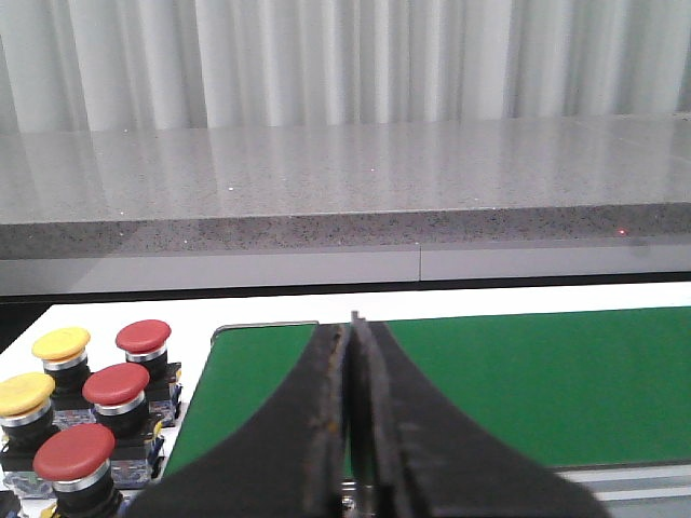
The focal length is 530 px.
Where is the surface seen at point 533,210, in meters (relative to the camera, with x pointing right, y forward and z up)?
(0.200, 0.567, 0.026)

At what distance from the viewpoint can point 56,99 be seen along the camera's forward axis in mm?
1053

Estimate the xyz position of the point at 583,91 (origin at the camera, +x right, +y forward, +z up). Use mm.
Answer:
(449, 1010, 272)

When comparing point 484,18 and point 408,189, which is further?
point 484,18

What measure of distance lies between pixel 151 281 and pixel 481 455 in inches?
23.23

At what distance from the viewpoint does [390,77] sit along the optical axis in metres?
0.99

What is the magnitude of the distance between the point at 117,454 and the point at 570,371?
11.49 inches

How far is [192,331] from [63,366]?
16.5cm

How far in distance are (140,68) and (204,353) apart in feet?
2.42

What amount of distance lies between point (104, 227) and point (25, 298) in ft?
0.46

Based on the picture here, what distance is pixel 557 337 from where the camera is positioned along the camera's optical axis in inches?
14.75

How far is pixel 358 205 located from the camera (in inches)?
23.26

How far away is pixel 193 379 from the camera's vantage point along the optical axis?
461 millimetres

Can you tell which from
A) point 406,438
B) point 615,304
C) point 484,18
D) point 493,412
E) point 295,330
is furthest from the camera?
point 484,18

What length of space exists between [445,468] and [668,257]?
2.118ft

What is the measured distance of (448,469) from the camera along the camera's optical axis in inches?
2.45

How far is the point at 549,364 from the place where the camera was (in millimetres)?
345

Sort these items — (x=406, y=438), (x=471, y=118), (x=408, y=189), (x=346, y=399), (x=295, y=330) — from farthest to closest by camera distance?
(x=471, y=118)
(x=408, y=189)
(x=295, y=330)
(x=346, y=399)
(x=406, y=438)

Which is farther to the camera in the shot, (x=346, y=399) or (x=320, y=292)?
(x=320, y=292)

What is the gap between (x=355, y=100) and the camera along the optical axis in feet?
3.35

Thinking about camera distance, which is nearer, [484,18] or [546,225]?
[546,225]

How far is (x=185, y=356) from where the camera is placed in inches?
19.46

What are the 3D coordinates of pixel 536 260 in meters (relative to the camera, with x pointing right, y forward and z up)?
(0.215, 0.602, -0.029)
